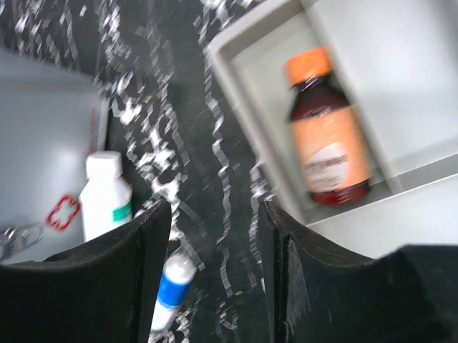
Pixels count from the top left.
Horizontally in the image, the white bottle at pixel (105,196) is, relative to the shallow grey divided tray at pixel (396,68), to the left.
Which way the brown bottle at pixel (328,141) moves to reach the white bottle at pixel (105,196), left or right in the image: left.
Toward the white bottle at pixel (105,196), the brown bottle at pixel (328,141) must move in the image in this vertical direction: down.
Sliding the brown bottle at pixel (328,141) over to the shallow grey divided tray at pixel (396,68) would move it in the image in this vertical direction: up.
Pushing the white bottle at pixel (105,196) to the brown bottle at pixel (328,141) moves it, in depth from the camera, closer
